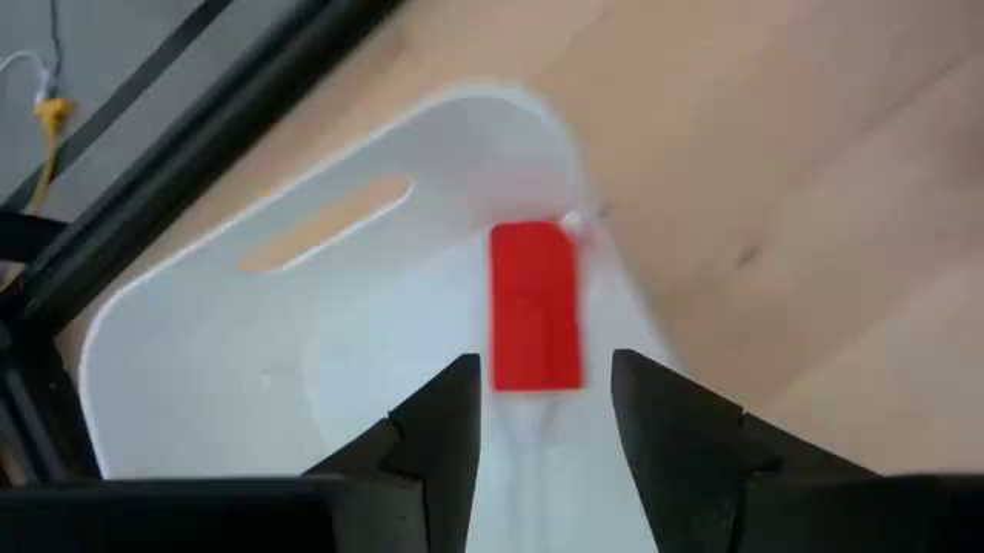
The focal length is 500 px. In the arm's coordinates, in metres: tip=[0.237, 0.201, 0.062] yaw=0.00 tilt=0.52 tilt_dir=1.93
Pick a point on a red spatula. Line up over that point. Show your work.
Red spatula: pixel (537, 304)
Going straight down, the gripper lands at: (564, 361)
Error right in the picture: about -0.010 m
Error up in the picture: about 0.021 m
Picture right, in the arm's axes = (cos(yaw), sin(yaw)) = (cos(0.00), sin(0.00)) = (1.000, 0.000)
Picture up, in the arm's axes = (-sin(yaw), cos(yaw)) = (0.000, 1.000)
Move = error right * picture right + error up * picture up = -0.010 * (1.000, 0.000) + 0.021 * (0.000, 1.000) = (-0.010, 0.021) m
Target = tip + move = (0.237, 0.201) + (-0.010, 0.021) = (0.227, 0.222) m
Length of the move = sqrt((-0.010)^2 + 0.021^2) = 0.023 m
Lined up before the move (within 0.02 m)? 0.023 >= 0.02, so no
